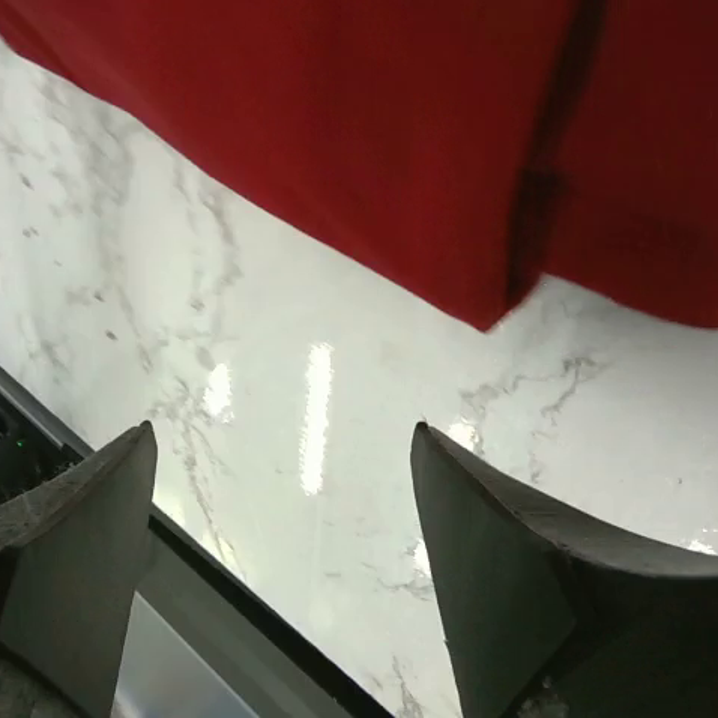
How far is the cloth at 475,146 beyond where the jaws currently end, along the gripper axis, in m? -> Around 0.045 metres to go.
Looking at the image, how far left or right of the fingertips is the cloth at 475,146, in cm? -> Something like 4.5 centimetres to the right.
